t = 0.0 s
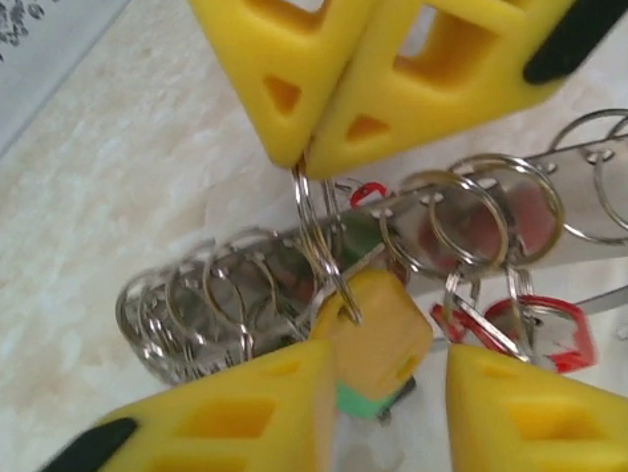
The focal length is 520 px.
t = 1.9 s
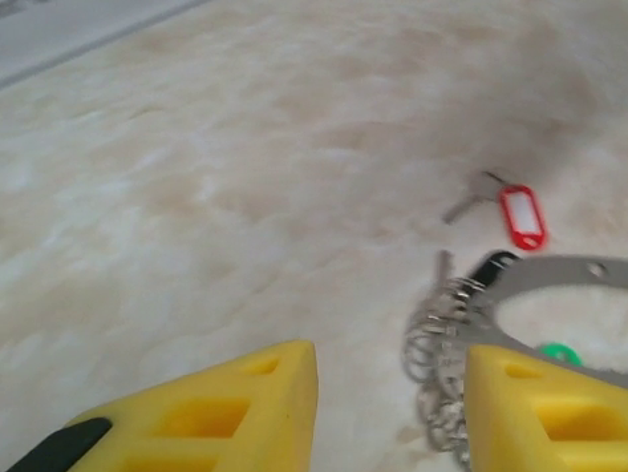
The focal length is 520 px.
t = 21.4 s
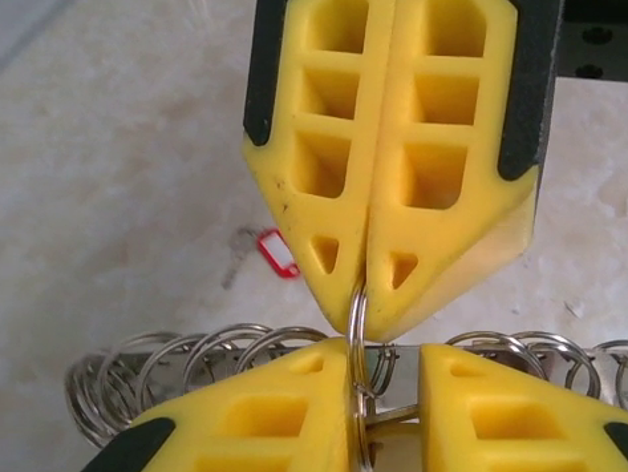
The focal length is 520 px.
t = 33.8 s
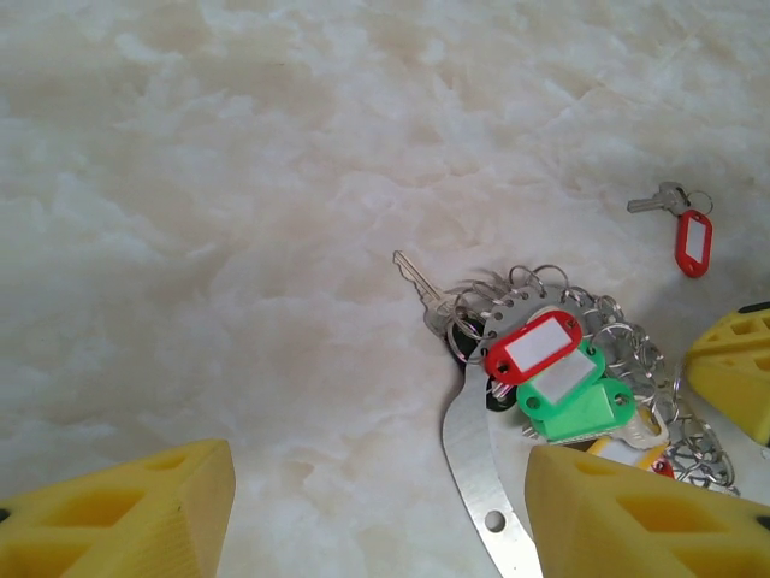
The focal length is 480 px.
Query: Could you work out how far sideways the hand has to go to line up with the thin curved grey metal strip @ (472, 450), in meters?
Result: 0.043 to the right
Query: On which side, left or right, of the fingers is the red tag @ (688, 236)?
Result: right
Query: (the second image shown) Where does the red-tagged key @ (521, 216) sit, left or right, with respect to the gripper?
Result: right
